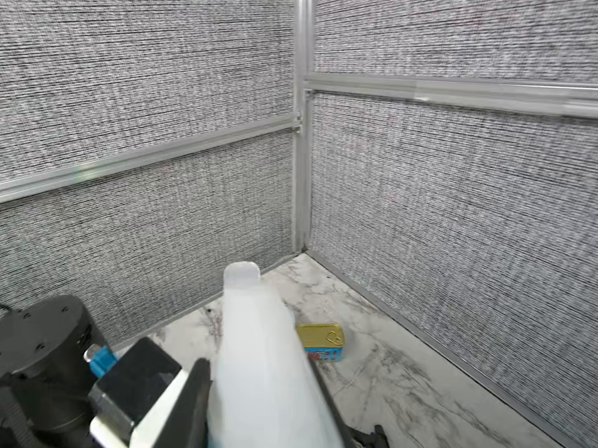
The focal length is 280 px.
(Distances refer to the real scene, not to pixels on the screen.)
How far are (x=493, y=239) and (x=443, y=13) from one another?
1.167 feet

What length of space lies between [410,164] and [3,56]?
72.5 cm

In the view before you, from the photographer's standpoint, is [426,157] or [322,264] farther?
[322,264]

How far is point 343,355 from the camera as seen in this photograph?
2.046 feet

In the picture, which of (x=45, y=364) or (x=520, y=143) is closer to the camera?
(x=45, y=364)

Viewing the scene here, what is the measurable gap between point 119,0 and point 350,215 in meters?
0.65

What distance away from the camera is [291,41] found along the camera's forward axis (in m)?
0.67

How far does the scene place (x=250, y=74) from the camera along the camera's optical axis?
0.63m

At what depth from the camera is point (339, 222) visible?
2.630 feet

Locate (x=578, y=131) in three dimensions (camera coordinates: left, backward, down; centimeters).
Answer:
(-35.2, -42.0, -11.1)

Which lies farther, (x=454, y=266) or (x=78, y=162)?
(x=454, y=266)

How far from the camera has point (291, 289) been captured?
30.81 inches

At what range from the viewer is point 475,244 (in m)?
0.56

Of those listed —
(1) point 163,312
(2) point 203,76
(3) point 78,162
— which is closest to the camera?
(3) point 78,162

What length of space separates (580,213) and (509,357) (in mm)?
275

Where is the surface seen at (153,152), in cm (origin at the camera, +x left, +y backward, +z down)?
(30.2, -53.4, -14.0)

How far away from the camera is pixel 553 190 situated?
45.6 centimetres

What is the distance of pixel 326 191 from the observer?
0.81m

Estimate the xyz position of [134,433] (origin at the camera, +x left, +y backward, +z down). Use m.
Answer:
(0.064, -0.100, 0.076)

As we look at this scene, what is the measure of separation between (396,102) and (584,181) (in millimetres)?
294

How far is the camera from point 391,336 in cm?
66.9

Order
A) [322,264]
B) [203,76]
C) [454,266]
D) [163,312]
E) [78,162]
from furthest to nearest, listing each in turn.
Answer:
[322,264], [163,312], [454,266], [203,76], [78,162]

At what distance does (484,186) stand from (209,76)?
551 millimetres
